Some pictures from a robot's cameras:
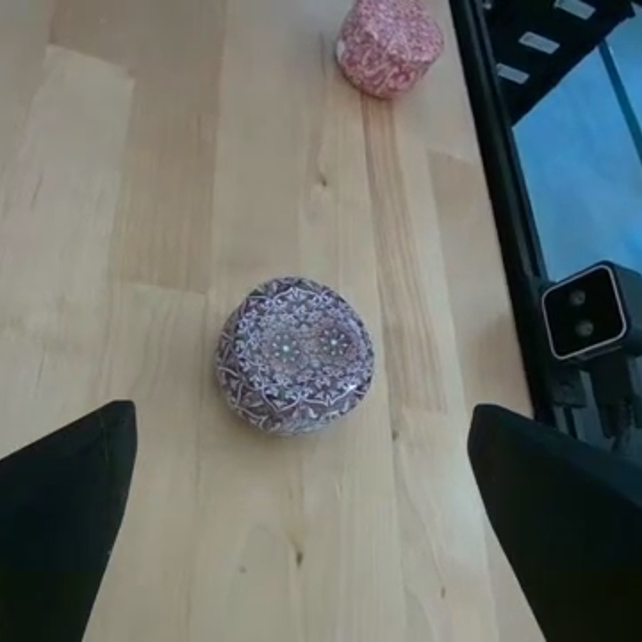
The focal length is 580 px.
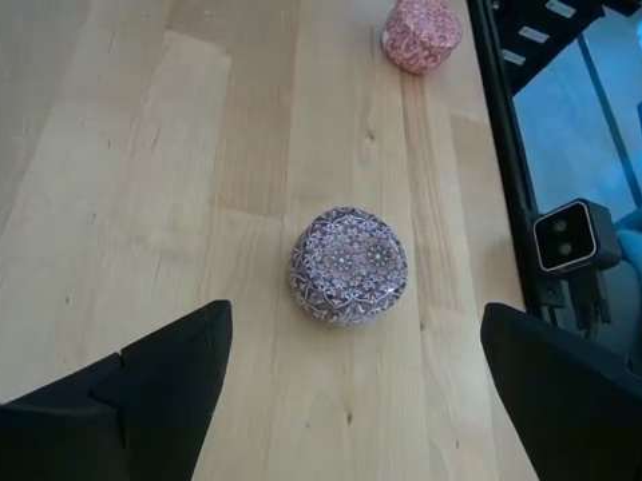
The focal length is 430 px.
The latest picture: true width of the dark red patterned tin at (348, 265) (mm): 67
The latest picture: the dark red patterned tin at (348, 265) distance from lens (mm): 231
